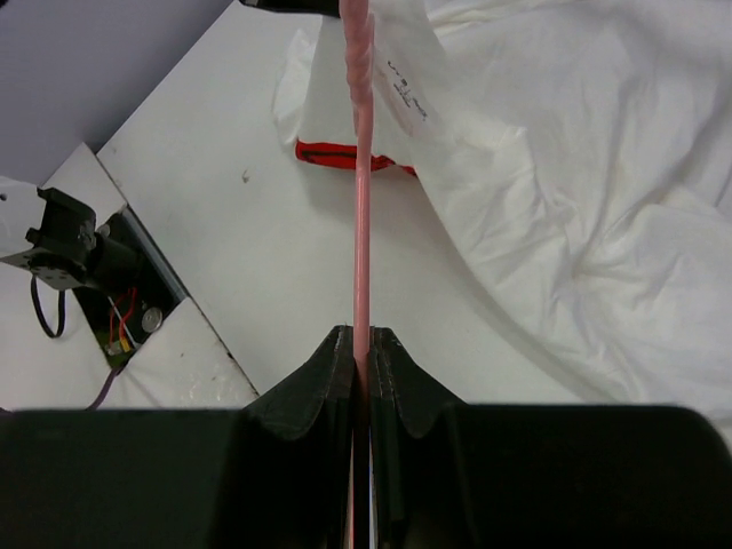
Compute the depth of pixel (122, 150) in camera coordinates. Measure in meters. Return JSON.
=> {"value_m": 0.664}
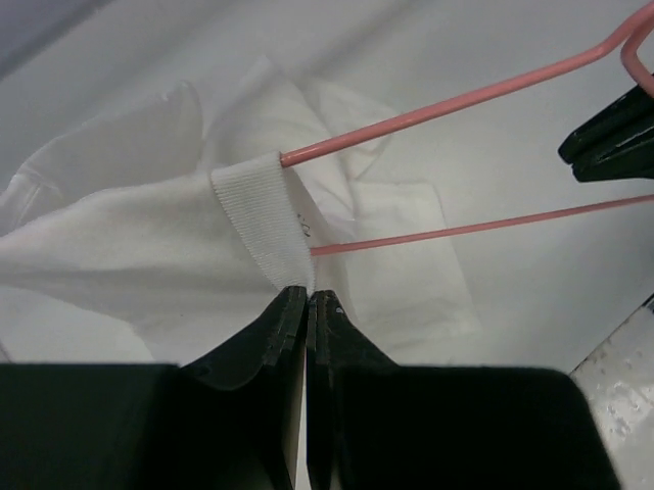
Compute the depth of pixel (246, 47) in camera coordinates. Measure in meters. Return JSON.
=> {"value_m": 0.492}
